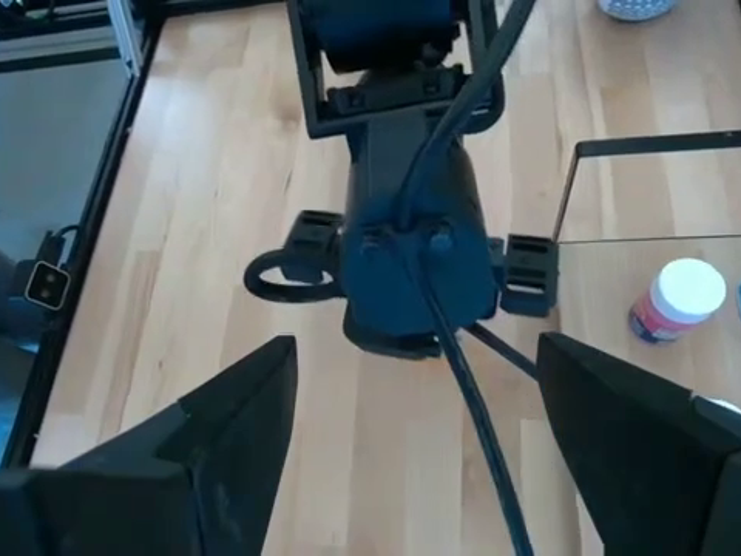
[INFO] the white cap at (689, 288) z distance from camera: 309 millimeters
[INFO] the white cap at (689, 288) aperture needed: 41 millimeters
